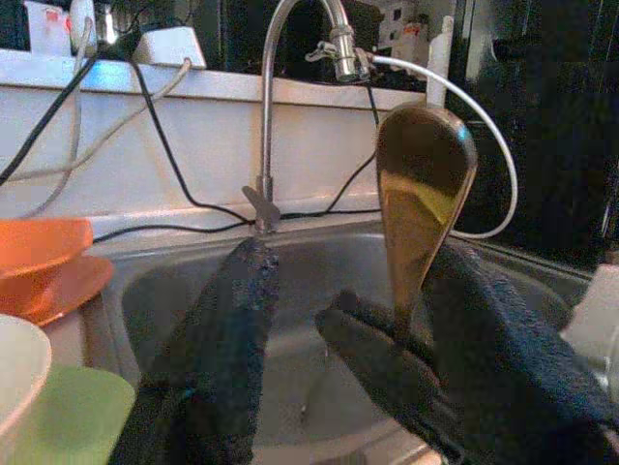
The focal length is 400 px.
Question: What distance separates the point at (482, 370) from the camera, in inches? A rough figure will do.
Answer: 3 in

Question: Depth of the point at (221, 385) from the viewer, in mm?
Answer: 62 mm

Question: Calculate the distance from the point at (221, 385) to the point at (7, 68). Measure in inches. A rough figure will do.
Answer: 21 in

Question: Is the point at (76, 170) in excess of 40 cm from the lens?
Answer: yes

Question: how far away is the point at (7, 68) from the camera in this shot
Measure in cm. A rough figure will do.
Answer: 42 cm

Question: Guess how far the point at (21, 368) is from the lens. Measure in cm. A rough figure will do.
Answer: 19 cm

